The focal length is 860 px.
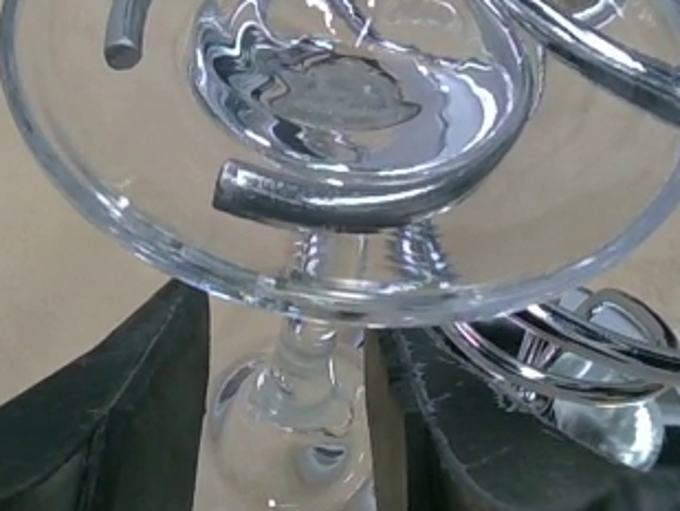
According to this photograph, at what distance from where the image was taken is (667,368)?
14.0 centimetres

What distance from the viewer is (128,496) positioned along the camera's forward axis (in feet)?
0.28

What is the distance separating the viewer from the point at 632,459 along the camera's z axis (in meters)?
0.32

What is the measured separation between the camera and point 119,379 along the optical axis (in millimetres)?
100

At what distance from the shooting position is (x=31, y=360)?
1.147 feet

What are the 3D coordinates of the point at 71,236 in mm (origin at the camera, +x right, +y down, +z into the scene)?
(-121, -9, 386)

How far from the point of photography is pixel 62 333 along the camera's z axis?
1.172 ft

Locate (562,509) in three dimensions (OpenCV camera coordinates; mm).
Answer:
(10, 11, 40)

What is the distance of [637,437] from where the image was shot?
1.065ft

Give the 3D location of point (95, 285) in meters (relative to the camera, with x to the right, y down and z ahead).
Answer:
(-0.105, 0.012, 0.372)

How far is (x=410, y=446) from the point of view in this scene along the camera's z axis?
0.08 meters

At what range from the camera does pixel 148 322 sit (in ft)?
0.40
